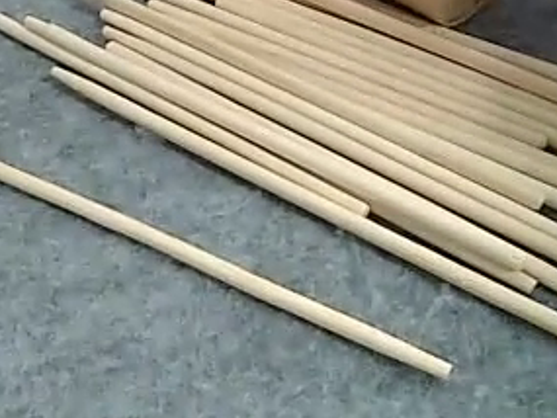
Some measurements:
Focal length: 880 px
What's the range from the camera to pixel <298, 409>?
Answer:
About 23.2 cm from the camera.
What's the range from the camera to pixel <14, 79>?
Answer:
About 31.9 cm from the camera.
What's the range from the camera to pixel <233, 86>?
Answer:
About 30.6 cm from the camera.
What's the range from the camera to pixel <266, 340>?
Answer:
About 24.6 cm from the camera.
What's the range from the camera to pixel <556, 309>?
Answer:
About 25.5 cm from the camera.
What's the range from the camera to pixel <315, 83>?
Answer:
About 30.8 cm from the camera.
